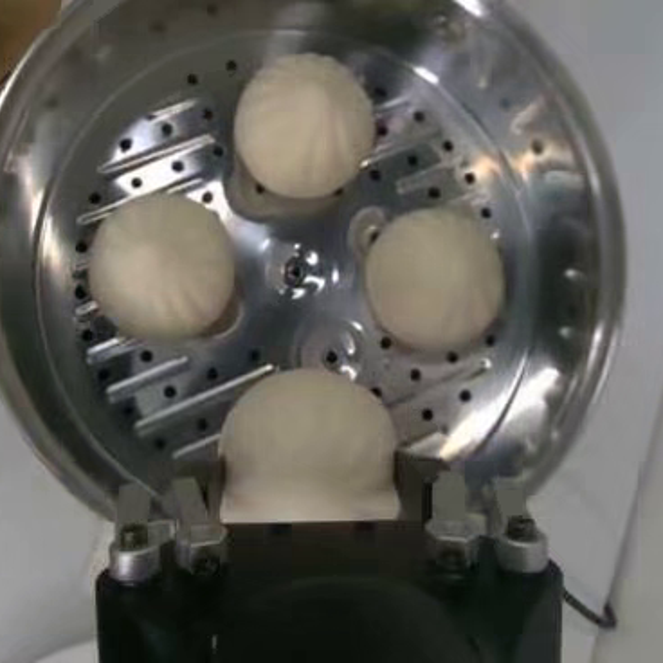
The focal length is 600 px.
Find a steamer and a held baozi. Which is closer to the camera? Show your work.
Steamer: pixel (582, 217), depth ≈ 29.3 cm
Held baozi: pixel (307, 447), depth ≈ 23.1 cm
Comparison: 23.1 < 29.3
Closer: held baozi
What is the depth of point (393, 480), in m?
0.23
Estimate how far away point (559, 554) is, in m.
0.48
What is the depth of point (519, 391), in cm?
32.0
